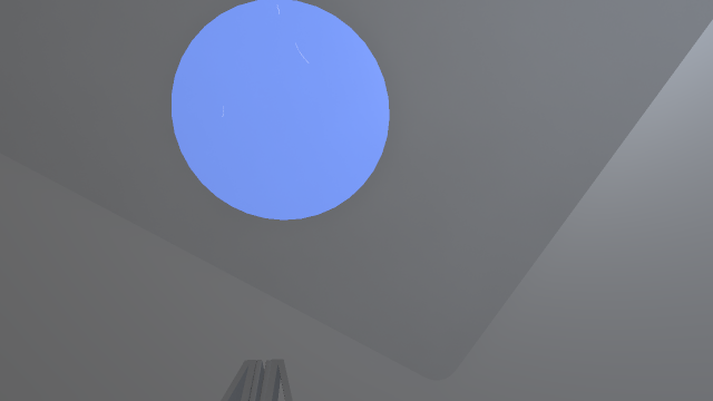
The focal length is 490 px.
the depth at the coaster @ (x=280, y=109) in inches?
8.4 inches
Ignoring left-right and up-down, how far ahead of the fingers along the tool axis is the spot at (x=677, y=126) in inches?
4.5 inches
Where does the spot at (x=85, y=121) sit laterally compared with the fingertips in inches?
3.8 inches to the left
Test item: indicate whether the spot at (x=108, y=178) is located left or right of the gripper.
left
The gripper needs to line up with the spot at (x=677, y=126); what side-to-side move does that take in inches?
6.8 inches to the right
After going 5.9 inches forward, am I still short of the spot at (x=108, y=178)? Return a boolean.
false
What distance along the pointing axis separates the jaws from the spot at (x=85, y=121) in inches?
4.6 inches
